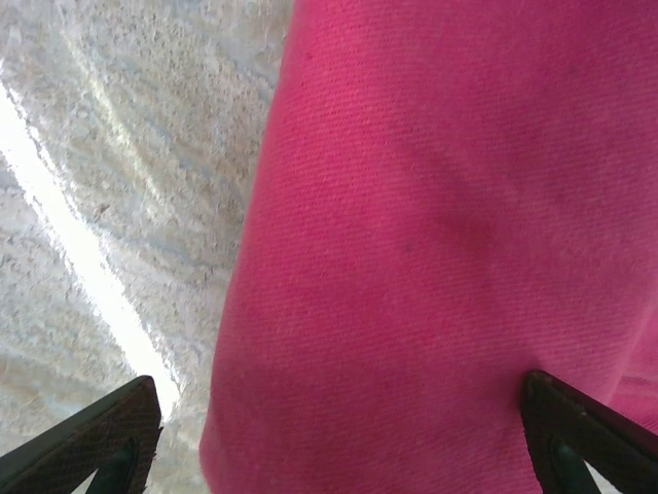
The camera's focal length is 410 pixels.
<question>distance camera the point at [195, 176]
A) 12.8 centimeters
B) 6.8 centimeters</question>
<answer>A)</answer>
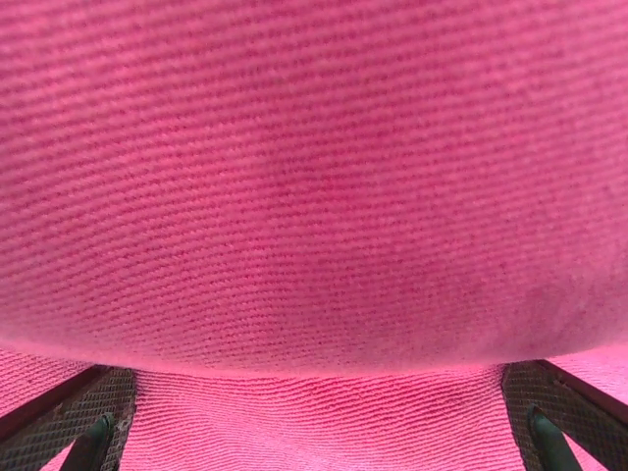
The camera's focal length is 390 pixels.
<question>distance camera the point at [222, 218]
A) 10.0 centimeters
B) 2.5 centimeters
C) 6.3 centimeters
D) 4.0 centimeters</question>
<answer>C)</answer>
